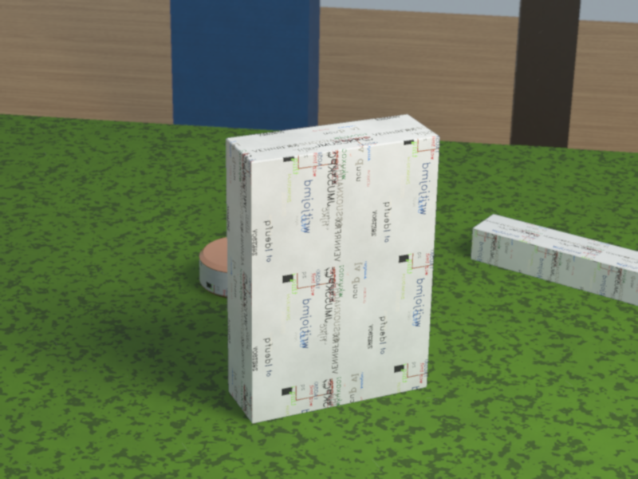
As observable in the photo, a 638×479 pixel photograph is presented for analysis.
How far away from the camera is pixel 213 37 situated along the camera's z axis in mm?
3981

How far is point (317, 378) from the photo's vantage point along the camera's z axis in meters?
1.247

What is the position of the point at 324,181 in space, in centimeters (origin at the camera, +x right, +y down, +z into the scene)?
(0.5, -4.6, 117.5)

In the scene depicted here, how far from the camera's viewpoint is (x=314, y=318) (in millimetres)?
1222

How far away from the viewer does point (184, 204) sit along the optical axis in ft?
5.486

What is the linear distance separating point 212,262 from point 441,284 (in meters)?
0.236

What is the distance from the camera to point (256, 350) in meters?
1.211

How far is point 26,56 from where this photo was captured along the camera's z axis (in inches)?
209.27

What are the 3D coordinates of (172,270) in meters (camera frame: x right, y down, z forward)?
(-0.151, 0.032, 1.512)

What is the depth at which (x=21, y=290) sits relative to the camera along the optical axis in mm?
1464

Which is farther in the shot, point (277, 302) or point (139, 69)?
point (139, 69)

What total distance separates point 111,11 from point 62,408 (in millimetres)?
4788

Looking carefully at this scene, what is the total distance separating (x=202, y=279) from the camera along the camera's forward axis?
4.815ft

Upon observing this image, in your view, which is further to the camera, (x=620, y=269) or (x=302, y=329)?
(x=620, y=269)

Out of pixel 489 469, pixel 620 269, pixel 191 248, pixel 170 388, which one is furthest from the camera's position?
pixel 191 248

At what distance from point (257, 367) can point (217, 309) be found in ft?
0.733

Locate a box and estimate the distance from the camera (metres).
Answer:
[329, 263], 1.207 metres

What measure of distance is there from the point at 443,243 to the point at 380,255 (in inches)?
14.55
